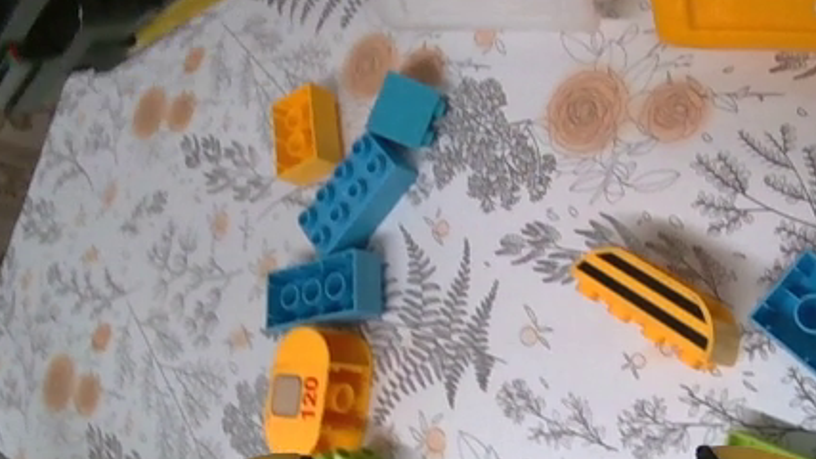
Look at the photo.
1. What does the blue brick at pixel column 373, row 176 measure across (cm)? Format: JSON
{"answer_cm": 3.7}
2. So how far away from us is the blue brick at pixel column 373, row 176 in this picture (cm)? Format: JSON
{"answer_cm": 37.6}
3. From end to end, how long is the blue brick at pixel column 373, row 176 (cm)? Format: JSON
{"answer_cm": 6.4}
